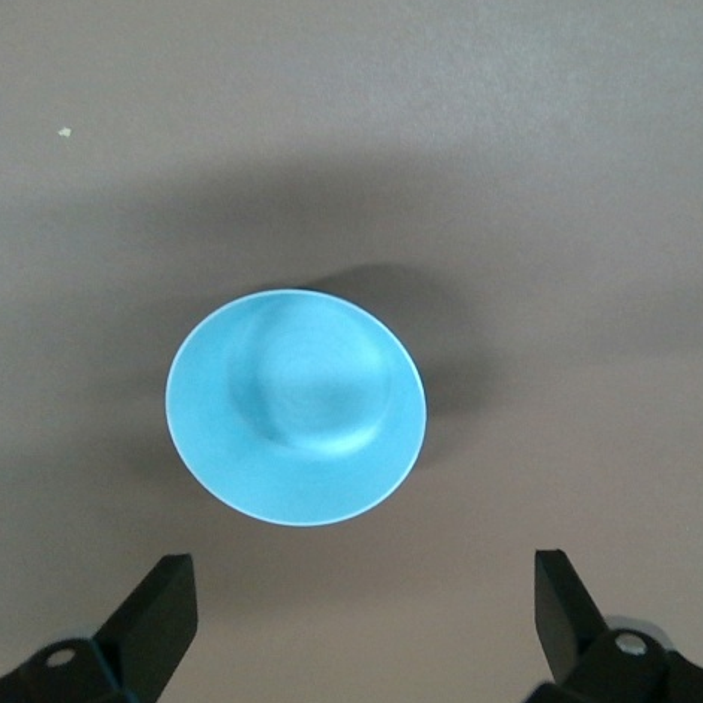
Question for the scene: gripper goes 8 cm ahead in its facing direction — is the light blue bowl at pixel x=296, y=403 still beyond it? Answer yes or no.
Yes.
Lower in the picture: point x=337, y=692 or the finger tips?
In the picture, point x=337, y=692 appears lower than the finger tips.
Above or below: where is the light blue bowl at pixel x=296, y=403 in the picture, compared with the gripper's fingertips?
In the picture, the light blue bowl at pixel x=296, y=403 is above the gripper's fingertips.
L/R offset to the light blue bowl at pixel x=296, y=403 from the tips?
To be in line with the light blue bowl at pixel x=296, y=403, the fingertips should slide 46 mm left.
